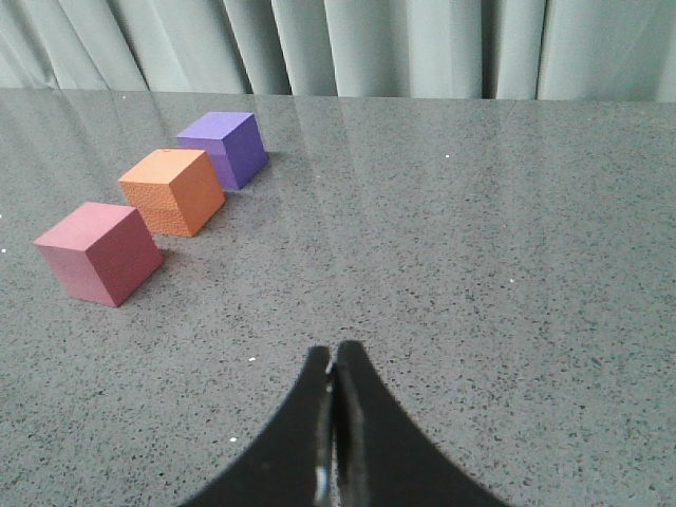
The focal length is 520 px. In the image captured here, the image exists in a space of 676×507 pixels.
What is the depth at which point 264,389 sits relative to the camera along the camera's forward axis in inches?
13.02

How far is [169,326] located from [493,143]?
35.4 cm

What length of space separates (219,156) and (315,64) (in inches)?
10.95

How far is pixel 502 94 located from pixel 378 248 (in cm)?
29.7

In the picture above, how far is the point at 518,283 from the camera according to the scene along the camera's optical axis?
36.4cm

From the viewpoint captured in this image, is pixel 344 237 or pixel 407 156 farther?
pixel 407 156

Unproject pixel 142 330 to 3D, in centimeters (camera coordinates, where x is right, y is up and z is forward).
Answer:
(-14.6, -6.7, 39.7)

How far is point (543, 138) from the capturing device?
1.687 ft

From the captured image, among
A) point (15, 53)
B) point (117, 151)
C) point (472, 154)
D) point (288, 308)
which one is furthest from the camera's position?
point (15, 53)

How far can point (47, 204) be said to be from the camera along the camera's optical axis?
604 mm

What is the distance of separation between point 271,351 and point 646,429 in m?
0.221

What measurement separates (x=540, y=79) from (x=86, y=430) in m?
0.544

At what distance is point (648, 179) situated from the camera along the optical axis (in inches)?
17.05

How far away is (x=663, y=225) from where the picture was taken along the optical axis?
385 millimetres

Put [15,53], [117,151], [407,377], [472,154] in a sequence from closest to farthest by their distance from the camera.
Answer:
[407,377] → [472,154] → [117,151] → [15,53]

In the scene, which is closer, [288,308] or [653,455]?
[653,455]

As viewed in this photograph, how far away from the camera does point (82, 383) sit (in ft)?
1.194

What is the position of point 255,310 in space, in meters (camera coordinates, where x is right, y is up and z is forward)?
(-0.060, -0.052, 0.393)

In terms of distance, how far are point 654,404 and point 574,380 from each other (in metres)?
0.039

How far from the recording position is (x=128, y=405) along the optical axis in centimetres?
34.2

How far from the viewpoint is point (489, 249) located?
0.398m

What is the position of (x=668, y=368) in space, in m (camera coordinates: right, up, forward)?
(0.185, -0.070, 0.291)

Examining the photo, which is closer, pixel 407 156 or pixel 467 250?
pixel 467 250
